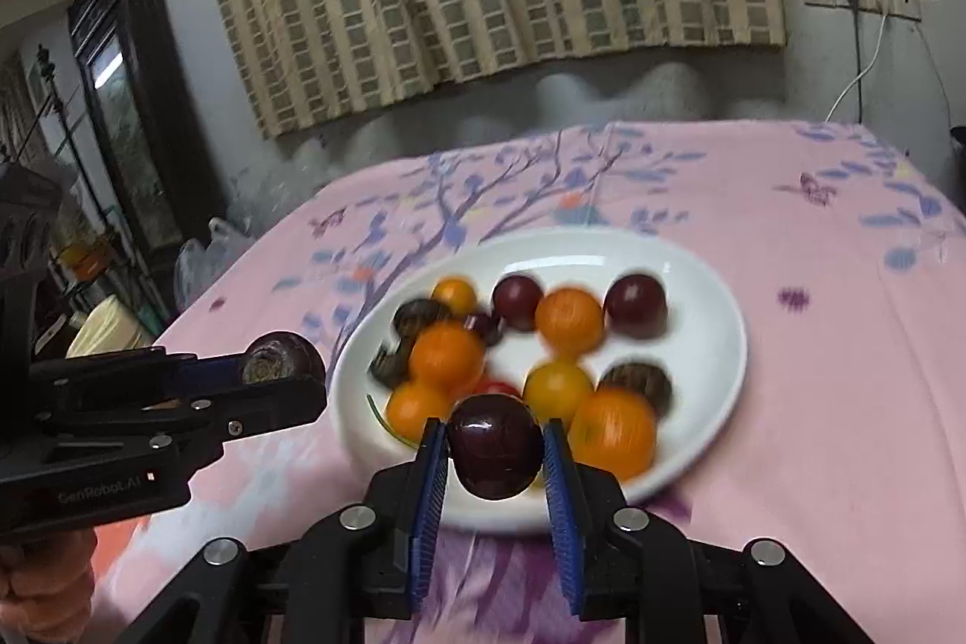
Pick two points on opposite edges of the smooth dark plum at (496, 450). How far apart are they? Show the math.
Real size ≈ 2.9 cm
Edge pixels: (489, 394), (503, 499)
Apparent size = √((503 − 489)² + (499 − 394)²) = 106 px
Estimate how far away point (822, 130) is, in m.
0.469
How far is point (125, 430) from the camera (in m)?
0.097
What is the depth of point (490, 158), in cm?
63.6
